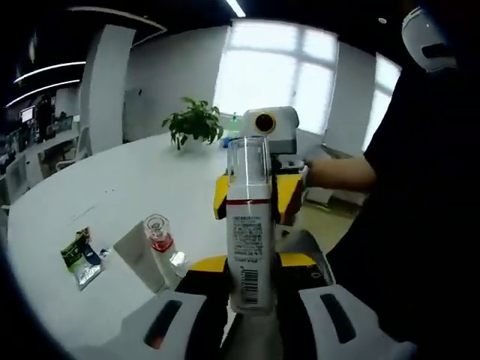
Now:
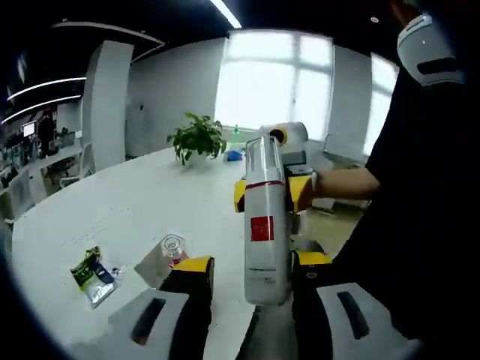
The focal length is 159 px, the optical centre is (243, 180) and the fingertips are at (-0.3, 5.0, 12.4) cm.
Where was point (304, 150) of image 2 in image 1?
[294, 138]
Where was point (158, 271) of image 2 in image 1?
[141, 253]
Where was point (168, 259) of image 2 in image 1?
[152, 241]
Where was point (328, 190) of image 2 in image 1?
[323, 178]
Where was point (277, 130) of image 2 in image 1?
[265, 116]
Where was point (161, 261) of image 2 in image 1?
[144, 242]
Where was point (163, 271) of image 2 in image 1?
[146, 252]
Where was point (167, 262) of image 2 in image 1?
[151, 244]
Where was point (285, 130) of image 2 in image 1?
[274, 116]
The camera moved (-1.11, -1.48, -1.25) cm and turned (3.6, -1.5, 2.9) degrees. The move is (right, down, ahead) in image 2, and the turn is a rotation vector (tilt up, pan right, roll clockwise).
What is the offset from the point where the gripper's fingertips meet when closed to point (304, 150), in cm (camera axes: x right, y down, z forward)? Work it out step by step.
In image 1: (294, 138)
Lens distortion: too large to triangulate
Depth ≈ 20.9 cm
Right of the camera ≈ 8.5 cm
Down from the camera ≈ -4.2 cm
Offset = (right, down, depth) - fingertips = (8.5, -4.2, 20.9) - (-0.3, 5.0, 12.4) = (8.8, -9.2, 8.5) cm
Between the fingers? no
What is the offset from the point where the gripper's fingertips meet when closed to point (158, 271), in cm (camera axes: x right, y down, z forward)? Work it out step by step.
In image 1: (141, 253)
Lens distortion: too large to triangulate
Depth ≈ 18.2 cm
Right of the camera ≈ -12.5 cm
Down from the camera ≈ 13.5 cm
Offset = (right, down, depth) - fingertips = (-12.5, 13.5, 18.2) - (-0.3, 5.0, 12.4) = (-12.2, 8.5, 5.8) cm
Between the fingers? no
